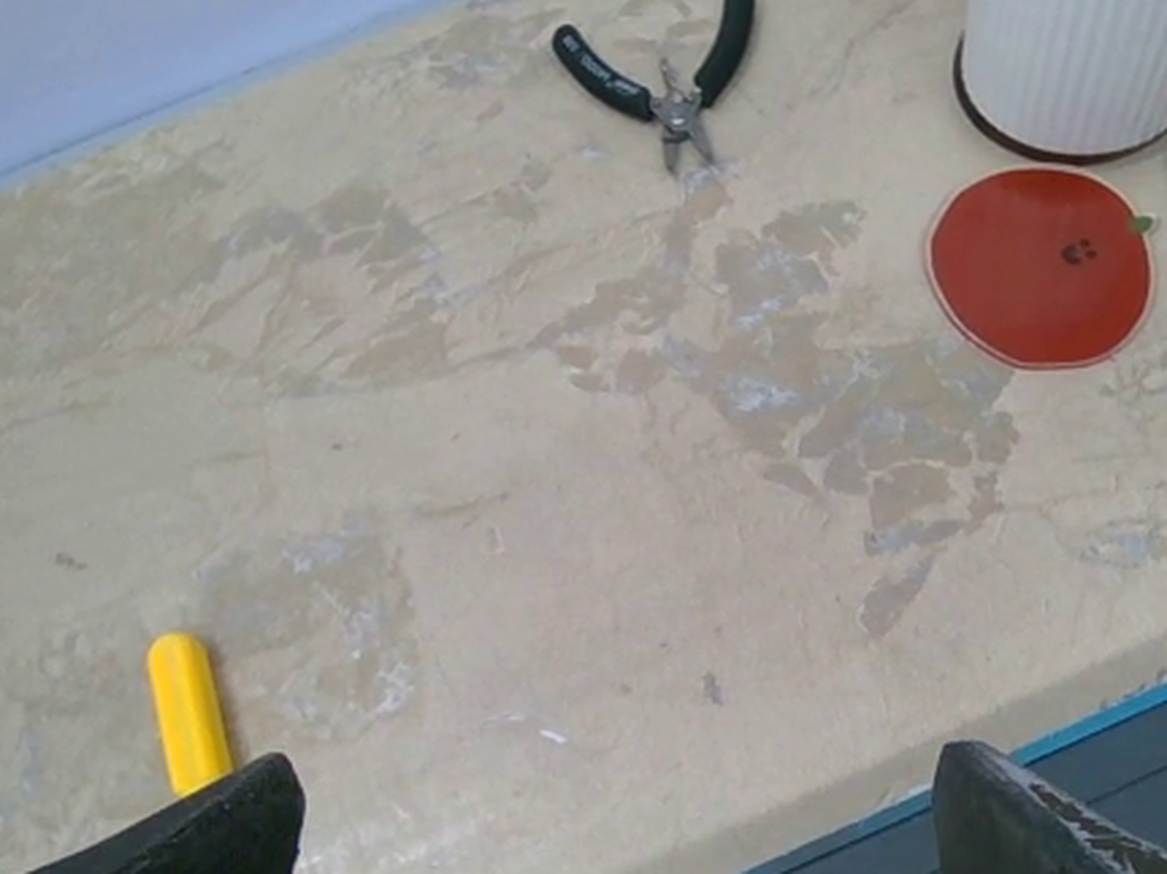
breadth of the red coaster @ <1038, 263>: 8 cm.
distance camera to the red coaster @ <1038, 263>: 42 cm.
